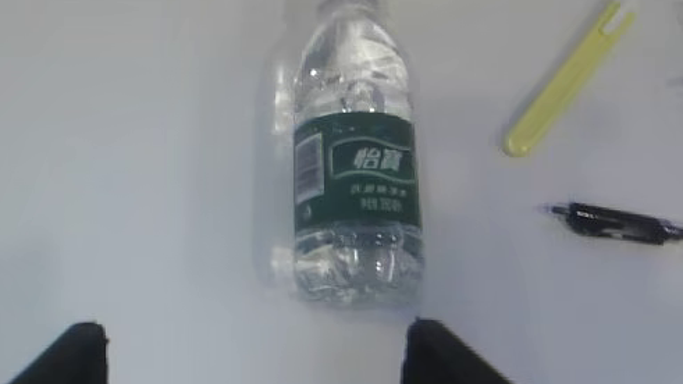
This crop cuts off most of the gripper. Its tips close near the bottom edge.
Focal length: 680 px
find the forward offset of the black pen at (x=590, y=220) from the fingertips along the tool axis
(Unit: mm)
~227 mm
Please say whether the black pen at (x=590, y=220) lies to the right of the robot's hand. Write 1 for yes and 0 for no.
1
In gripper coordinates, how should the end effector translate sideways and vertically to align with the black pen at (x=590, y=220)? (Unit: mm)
right by 176 mm; down by 70 mm
